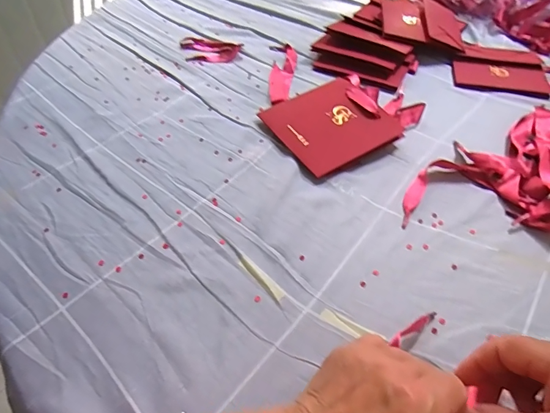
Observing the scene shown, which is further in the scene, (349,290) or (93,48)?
(93,48)

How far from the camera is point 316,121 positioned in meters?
0.516

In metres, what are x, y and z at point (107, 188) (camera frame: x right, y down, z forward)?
(-0.196, -0.021, 0.454)

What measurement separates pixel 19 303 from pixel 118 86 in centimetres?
37.3

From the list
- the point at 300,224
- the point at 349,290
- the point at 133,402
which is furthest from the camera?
the point at 300,224

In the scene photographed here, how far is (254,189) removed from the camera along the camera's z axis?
0.452 m

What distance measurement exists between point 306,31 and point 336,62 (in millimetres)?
97

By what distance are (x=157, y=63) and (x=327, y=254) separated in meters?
0.458

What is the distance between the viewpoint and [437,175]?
48.7cm

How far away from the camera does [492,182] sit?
1.545 feet

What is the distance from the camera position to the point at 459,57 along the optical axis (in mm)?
682

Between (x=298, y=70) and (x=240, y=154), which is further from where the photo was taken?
(x=298, y=70)

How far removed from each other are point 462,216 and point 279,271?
21.9 cm

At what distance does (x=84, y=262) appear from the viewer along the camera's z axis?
0.381 metres

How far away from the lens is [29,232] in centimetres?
39.9

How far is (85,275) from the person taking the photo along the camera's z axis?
1.218 feet

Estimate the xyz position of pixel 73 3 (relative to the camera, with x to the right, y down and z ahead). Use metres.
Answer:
(-0.732, -0.738, 1.418)

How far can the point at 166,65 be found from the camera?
648 mm

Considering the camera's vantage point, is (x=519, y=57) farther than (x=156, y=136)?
Yes

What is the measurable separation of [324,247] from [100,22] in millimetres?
659

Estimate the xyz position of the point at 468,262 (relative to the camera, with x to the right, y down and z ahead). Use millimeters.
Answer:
(195, 57, 396)

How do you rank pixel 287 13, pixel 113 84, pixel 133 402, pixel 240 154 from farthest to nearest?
pixel 287 13
pixel 113 84
pixel 240 154
pixel 133 402

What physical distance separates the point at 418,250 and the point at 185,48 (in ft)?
1.715
